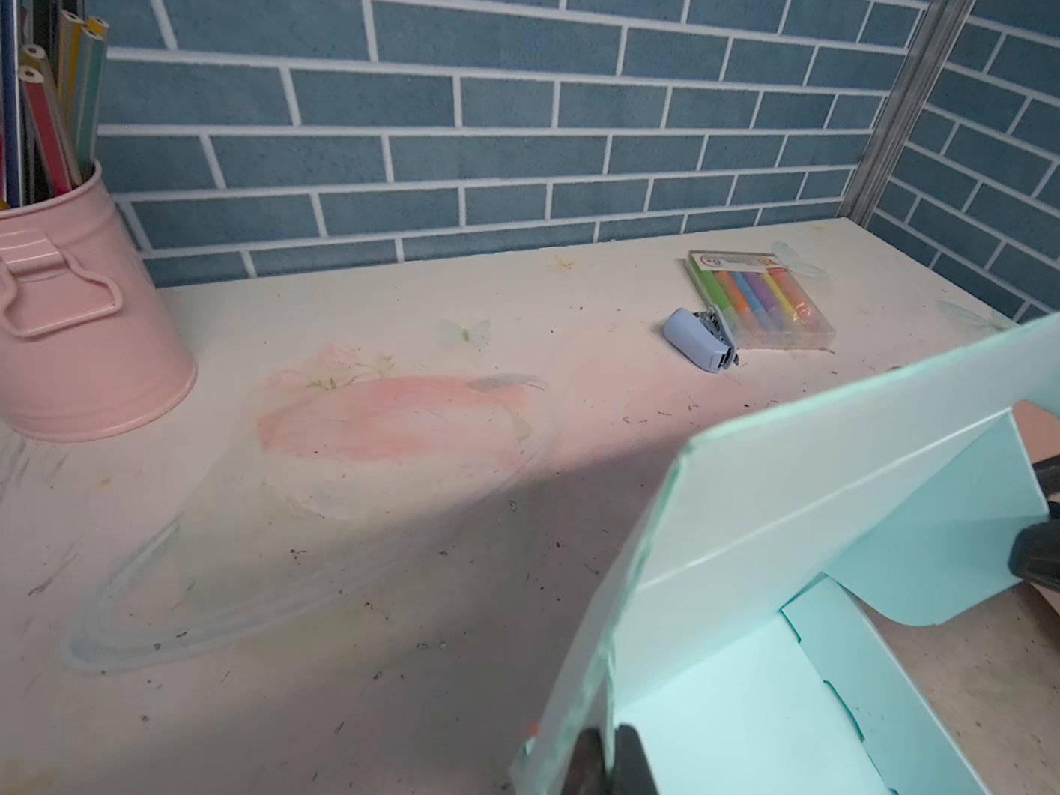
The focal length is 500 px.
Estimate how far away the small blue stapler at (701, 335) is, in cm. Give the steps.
Real span ≈ 6.3 cm
Opposite edges: (676, 310), (731, 365)
Span in the image = √((731 − 676)² + (365 − 310)²) = 78 px
Distance from the camera = focal length × real span / span in the image = 500 × 6.3 / 78 = 40.4 cm
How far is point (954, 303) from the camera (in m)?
0.59
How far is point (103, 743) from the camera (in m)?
0.20
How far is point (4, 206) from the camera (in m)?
0.23
